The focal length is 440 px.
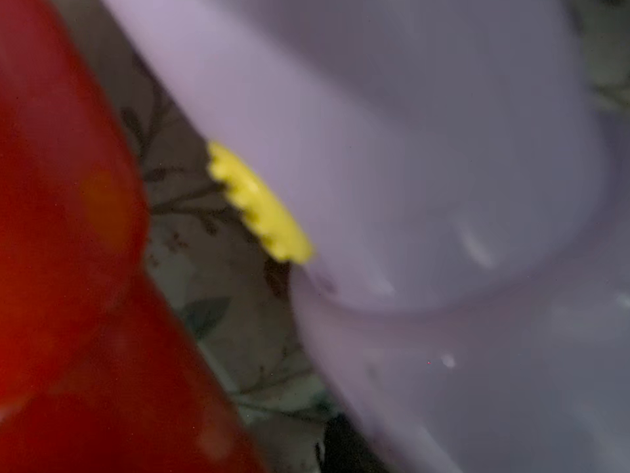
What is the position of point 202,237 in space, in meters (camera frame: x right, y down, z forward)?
(-0.021, 0.000, 0.078)

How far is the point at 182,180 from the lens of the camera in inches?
2.84

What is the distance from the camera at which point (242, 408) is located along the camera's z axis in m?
0.098

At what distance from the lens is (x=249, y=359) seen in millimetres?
93

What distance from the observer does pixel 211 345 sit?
3.51 inches

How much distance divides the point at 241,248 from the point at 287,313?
0.017m

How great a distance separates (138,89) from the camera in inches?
2.51

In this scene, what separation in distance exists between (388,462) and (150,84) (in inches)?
2.24

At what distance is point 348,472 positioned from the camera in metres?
0.092

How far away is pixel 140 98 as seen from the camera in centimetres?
6.4

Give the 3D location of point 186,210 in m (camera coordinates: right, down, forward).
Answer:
(-0.023, -0.004, 0.075)

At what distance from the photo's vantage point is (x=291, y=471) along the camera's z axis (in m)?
0.110

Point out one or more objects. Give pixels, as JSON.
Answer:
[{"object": "lilac flashlight", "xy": [404, 110]}]

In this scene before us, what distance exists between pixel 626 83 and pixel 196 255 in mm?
77
